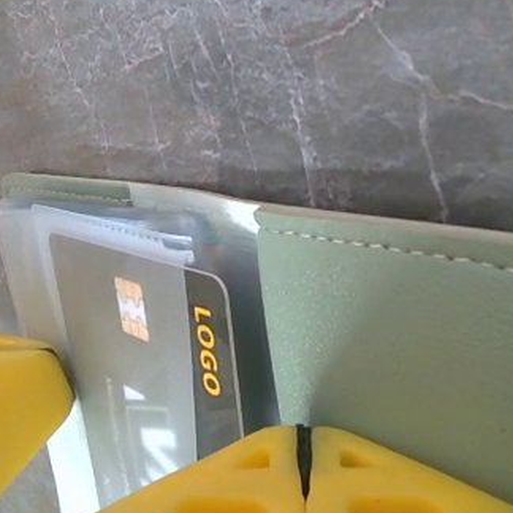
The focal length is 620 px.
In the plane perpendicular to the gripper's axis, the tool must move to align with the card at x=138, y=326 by three centimetres left and one centimetre up.
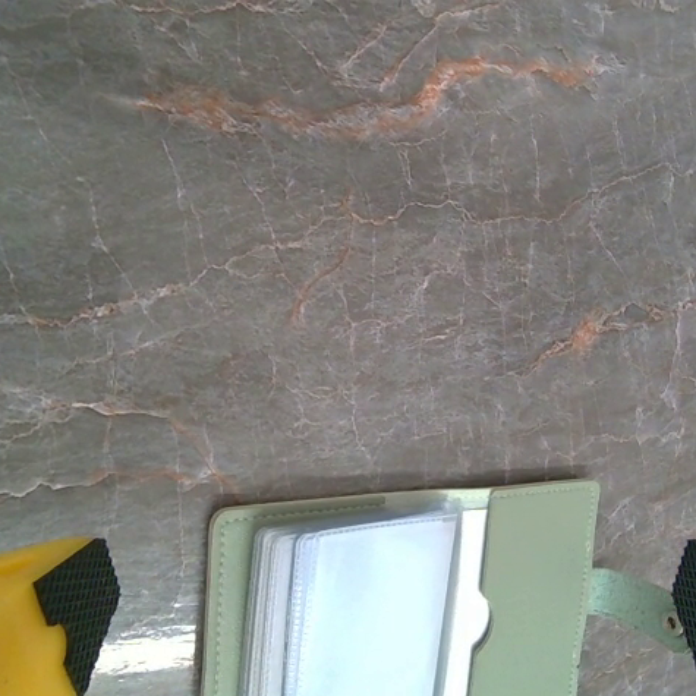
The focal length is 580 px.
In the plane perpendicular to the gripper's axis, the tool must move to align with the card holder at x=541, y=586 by six centimetres right and eleven centimetres down.
